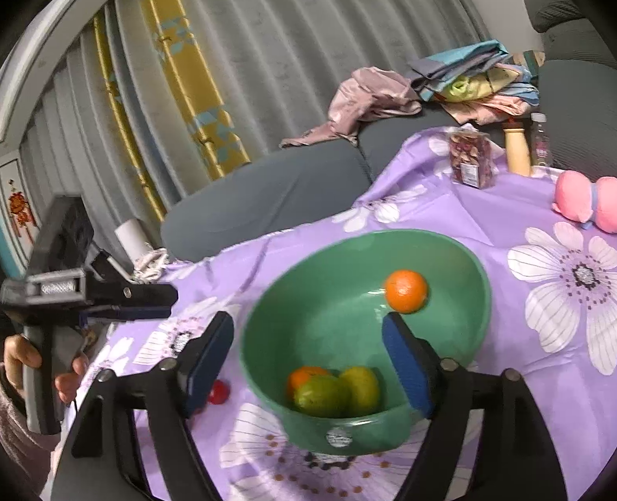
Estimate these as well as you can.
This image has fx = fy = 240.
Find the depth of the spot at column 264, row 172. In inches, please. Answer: Maybe 27 in.
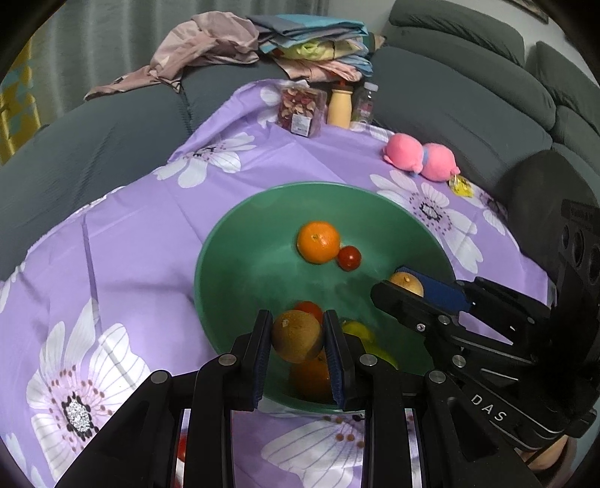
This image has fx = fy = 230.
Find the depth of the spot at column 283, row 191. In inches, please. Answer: Maybe 9 in.
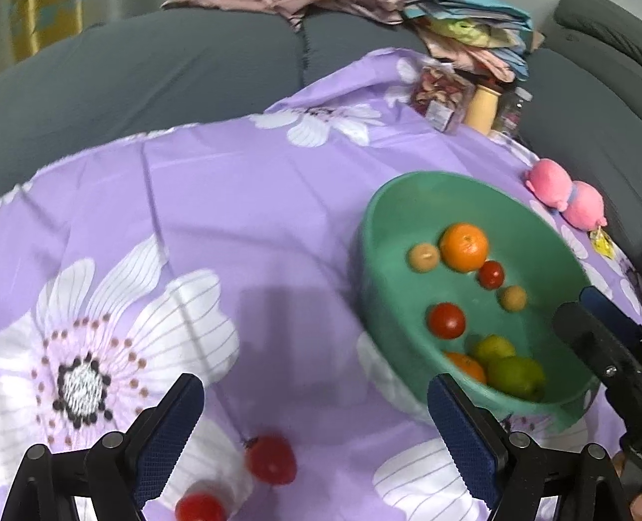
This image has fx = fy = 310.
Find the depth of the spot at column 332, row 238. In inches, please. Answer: Maybe 11 in.
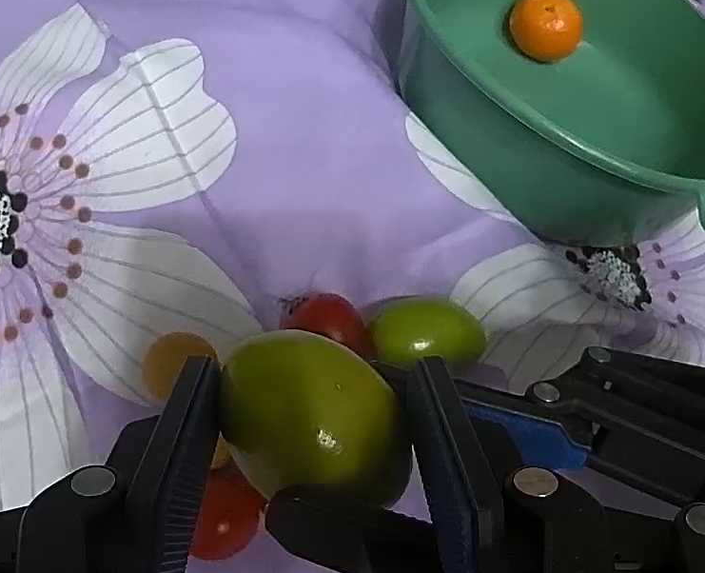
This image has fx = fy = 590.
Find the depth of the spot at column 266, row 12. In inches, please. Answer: Maybe 11 in.
